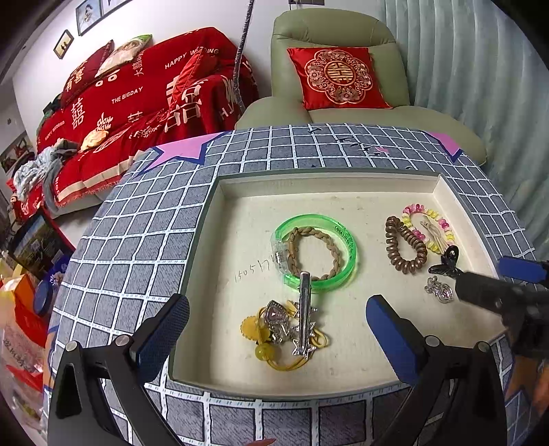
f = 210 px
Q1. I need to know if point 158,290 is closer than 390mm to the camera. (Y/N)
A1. Y.

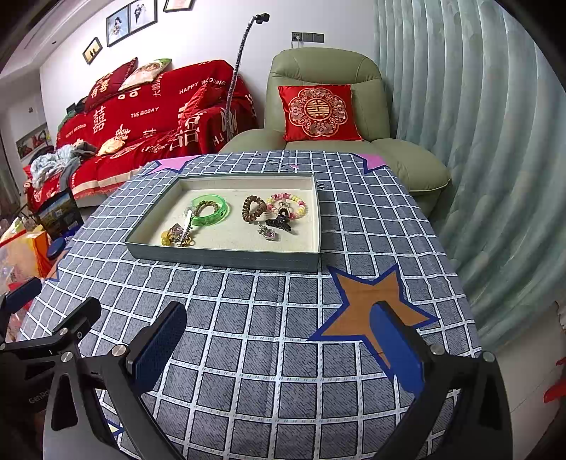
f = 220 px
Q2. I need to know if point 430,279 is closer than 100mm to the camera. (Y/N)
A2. N.

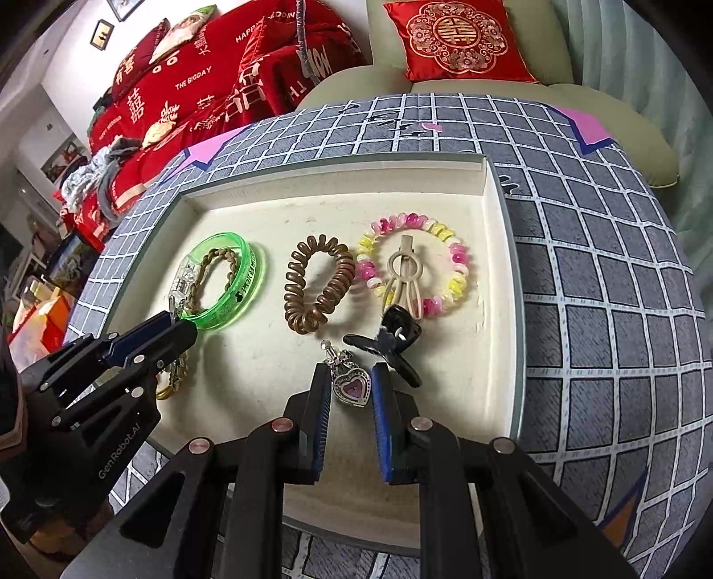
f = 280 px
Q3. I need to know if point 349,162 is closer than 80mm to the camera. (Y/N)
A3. N.

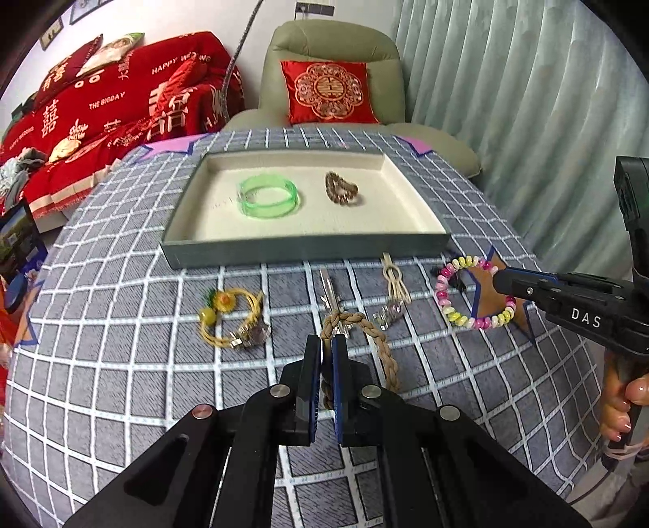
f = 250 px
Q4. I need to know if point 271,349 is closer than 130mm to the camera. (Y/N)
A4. N.

